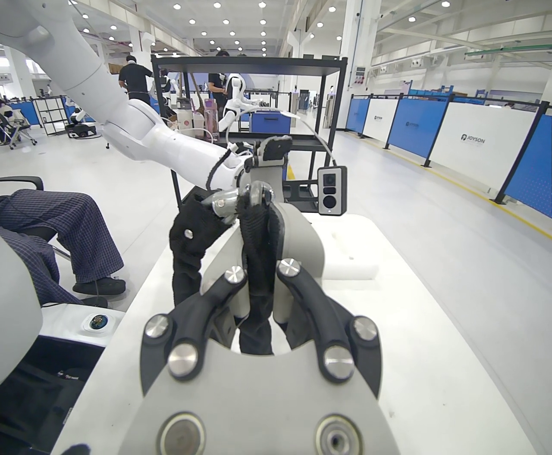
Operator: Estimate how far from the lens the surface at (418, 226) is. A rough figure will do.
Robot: 177 centimetres
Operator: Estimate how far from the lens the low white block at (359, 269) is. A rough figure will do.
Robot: 43 centimetres
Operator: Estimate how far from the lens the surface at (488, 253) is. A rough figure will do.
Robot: 147 centimetres
